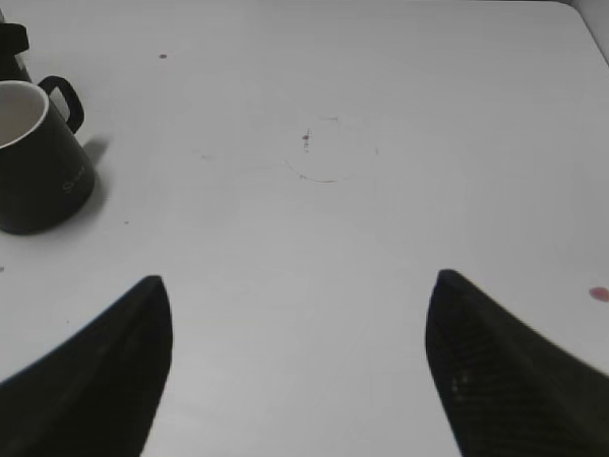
Q1. Can you tell how far the mug at pixel [31, 157] is from the camera?
A1. 35.0 cm

Q2. Give the range difference of the spot at pixel [328, 101] relative to the spot at pixel [561, 304].
A2. 13.9 cm

Q3. whats closer to the camera the spot at pixel [238, 56] or the spot at pixel [117, 316]
A3. the spot at pixel [117, 316]

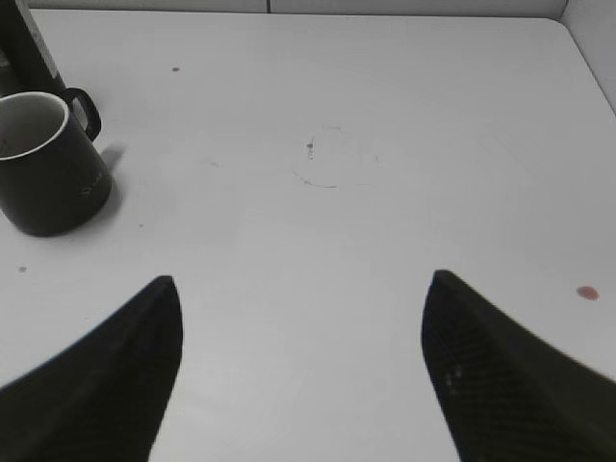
Q4. Can you tell how far the mug at pixel [46, 164] is from the camera?
A4. 34.9 cm

Q5. Give the range difference of the spot at pixel [489, 48] relative to the spot at pixel [366, 166].
A5. 11.9 cm

Q6. whats closer to the camera the spot at pixel [444, 359] or the spot at pixel [226, 165]
A6. the spot at pixel [444, 359]

